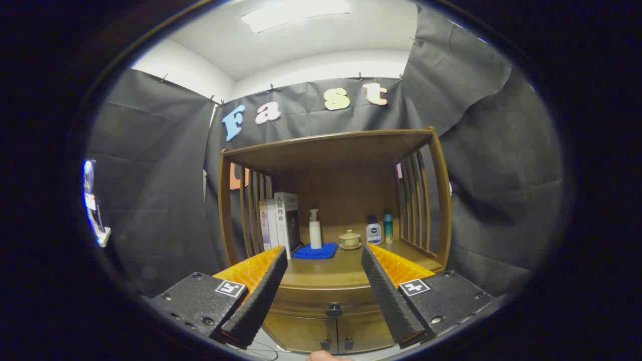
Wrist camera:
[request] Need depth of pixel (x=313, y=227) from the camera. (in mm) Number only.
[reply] 618
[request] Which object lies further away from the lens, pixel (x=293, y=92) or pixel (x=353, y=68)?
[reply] pixel (x=353, y=68)
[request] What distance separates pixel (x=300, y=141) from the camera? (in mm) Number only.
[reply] 359
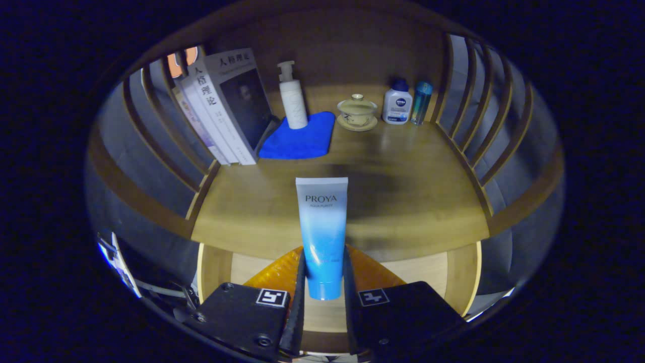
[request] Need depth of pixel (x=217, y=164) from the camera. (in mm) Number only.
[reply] 294
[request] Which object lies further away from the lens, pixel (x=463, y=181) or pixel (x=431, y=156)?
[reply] pixel (x=431, y=156)
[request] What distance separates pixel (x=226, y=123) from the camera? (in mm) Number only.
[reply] 205
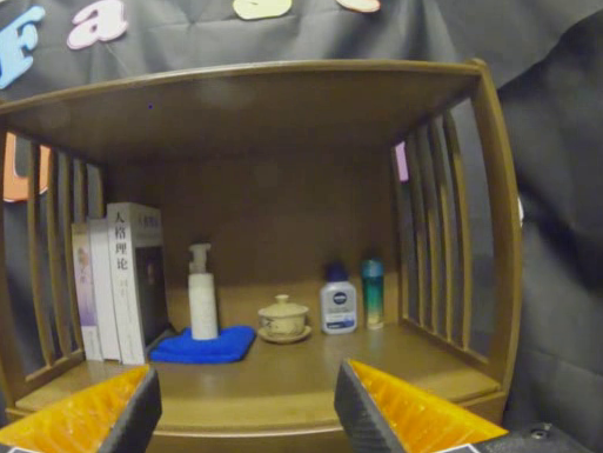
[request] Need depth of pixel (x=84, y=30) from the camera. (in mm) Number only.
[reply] 968
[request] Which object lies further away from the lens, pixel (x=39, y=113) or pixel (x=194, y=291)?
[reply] pixel (x=194, y=291)
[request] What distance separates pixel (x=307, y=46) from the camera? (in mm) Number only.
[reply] 1052
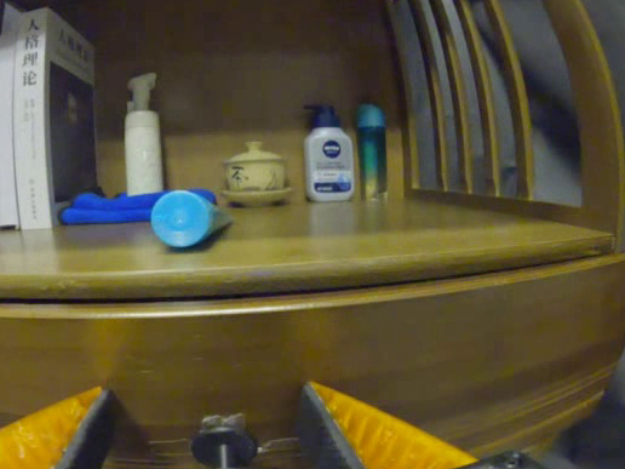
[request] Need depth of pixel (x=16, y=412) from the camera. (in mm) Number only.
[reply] 116
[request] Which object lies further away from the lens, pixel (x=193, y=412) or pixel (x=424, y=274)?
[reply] pixel (x=424, y=274)
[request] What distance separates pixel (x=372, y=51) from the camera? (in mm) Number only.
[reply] 504
